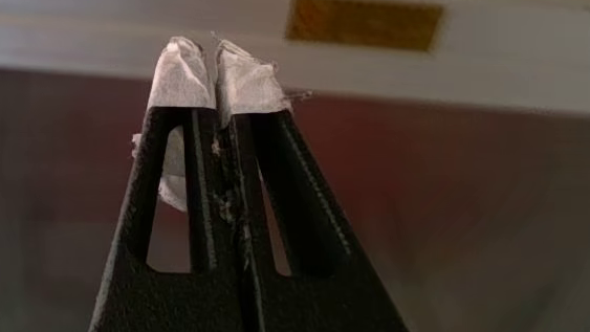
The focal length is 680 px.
With point (313, 83) set to zero depth, point (57, 257) sits at 9.8 cm.
Point (419, 256) is at a depth of 56.7 cm.
The image puts point (55, 113) at a depth of 42.7 cm.
